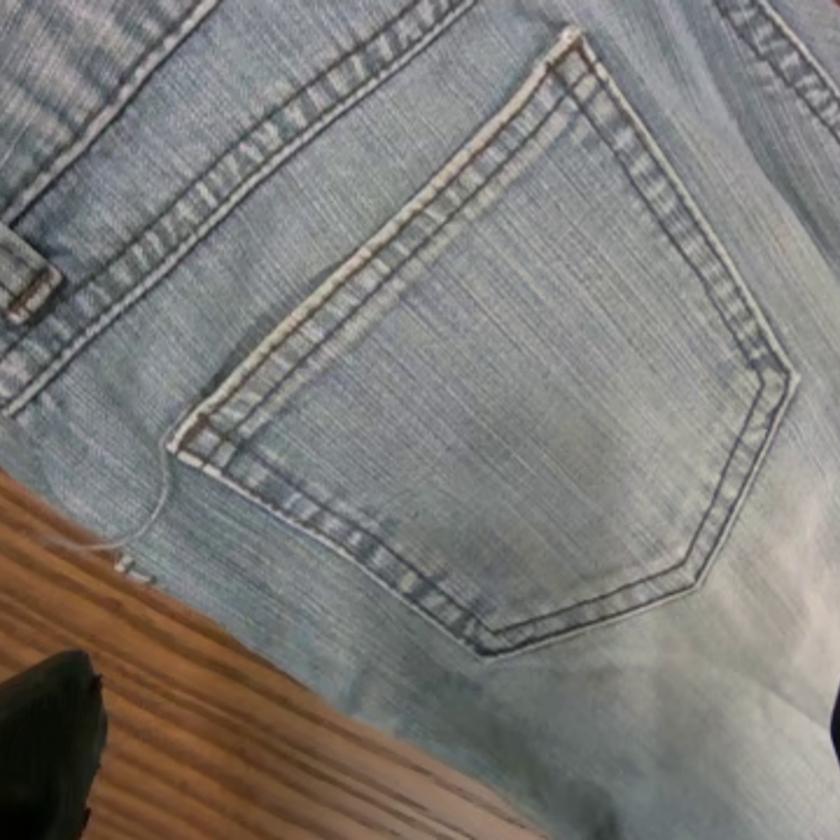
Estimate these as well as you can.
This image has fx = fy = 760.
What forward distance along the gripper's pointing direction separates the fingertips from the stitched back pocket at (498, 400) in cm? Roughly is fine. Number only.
13
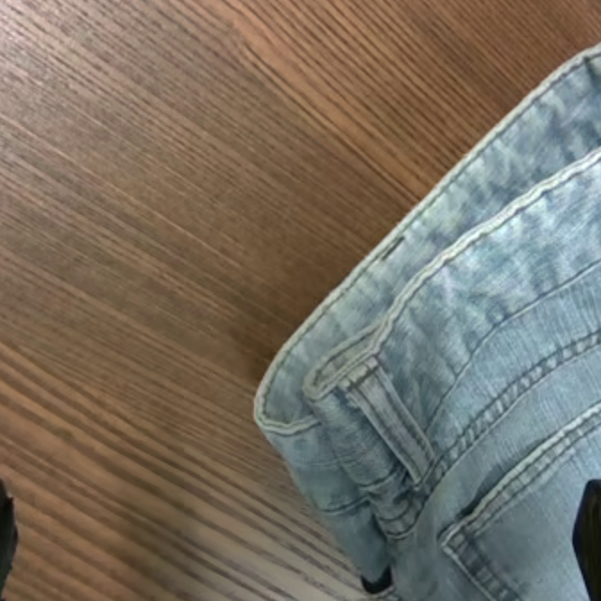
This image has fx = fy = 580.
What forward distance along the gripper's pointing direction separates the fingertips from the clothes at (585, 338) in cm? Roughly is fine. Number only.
11
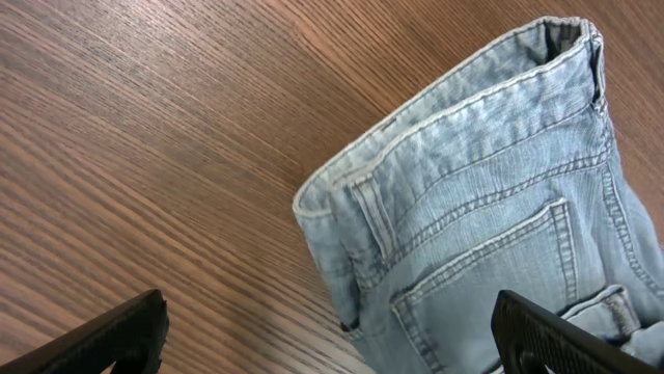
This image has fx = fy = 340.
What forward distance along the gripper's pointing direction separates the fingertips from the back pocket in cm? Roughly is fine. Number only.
11
